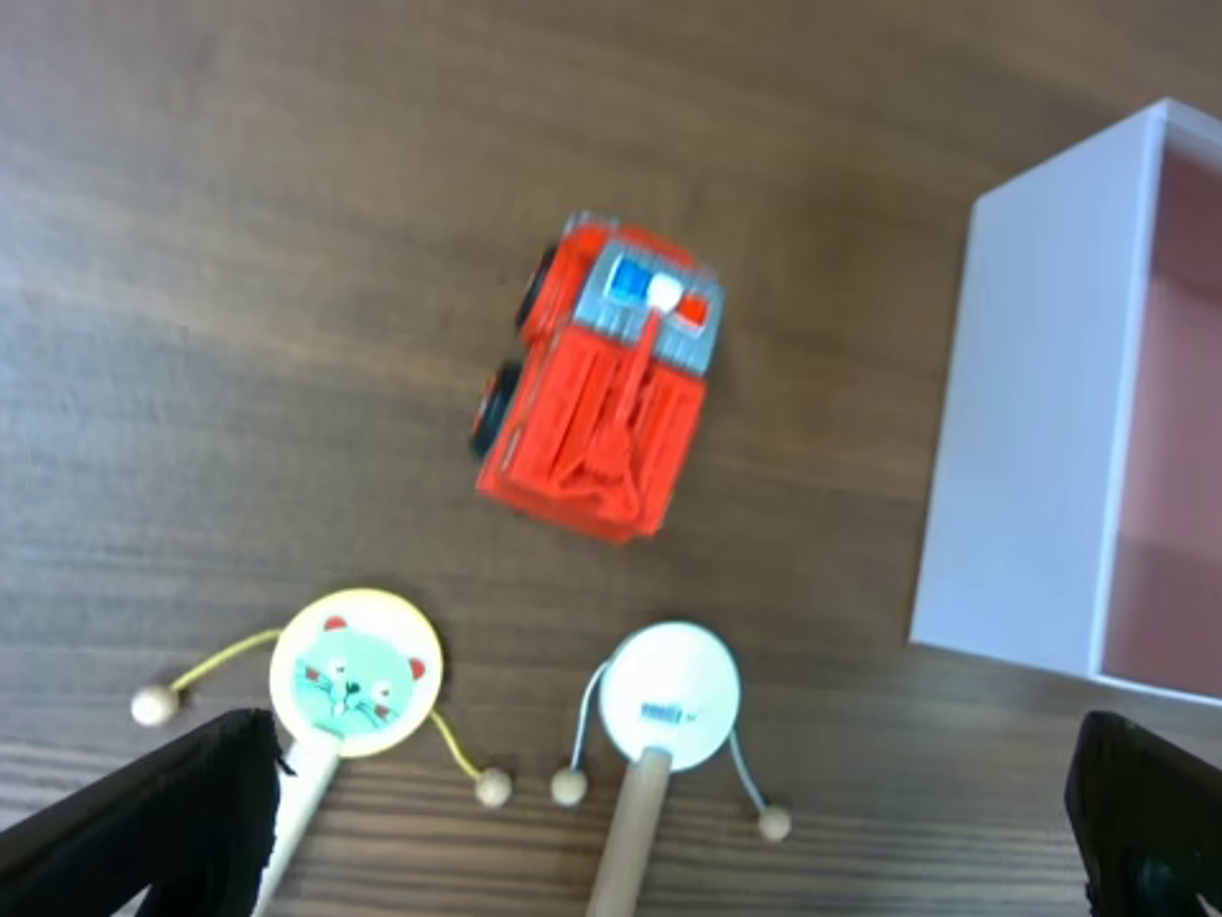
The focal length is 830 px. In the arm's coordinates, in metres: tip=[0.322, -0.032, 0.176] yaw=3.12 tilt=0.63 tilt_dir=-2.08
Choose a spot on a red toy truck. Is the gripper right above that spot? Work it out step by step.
Red toy truck: pixel (589, 411)
Where the gripper would land: (489, 608)
Gap right in the picture ≈ 0.018 m
Gap up in the picture ≈ 0.057 m
Picture right, in the arm's axes = (cos(yaw), sin(yaw)) = (cos(3.12), sin(3.12)) = (-1.000, 0.022)
Picture up, in the arm's axes = (-sin(yaw), cos(yaw)) = (-0.022, -1.000)
Move = gap right × picture right + gap up × picture up = 0.018 × (-1.000, 0.022) + 0.057 × (-0.022, -1.000) = (-0.019, -0.057) m
Goal = tip + move = (0.322, -0.032) + (-0.019, -0.057) = (0.303, -0.089) m
Distance to move = √((-0.019)² + (-0.057)²) = 0.060 m
Lined up (within 0.02 m)? 0.060 ≥ 0.02, so no
